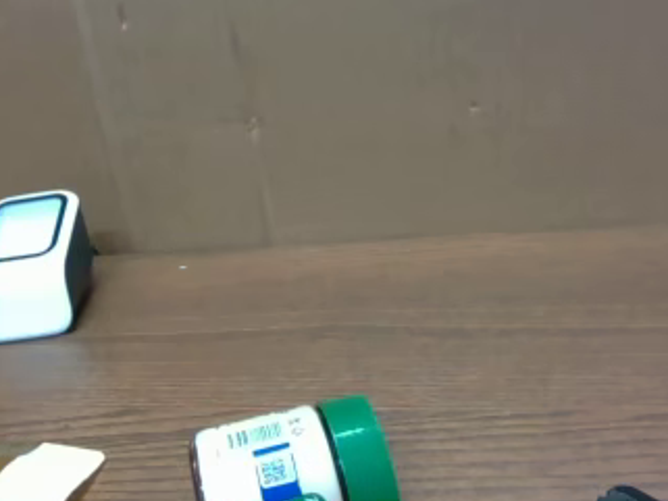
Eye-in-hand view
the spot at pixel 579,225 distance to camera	606 millimeters.
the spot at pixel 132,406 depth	438 millimeters.
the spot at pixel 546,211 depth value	603 millimeters.
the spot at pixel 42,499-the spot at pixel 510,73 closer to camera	The spot at pixel 42,499.
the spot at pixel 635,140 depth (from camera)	566 millimeters.
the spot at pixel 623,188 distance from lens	585 millimeters.
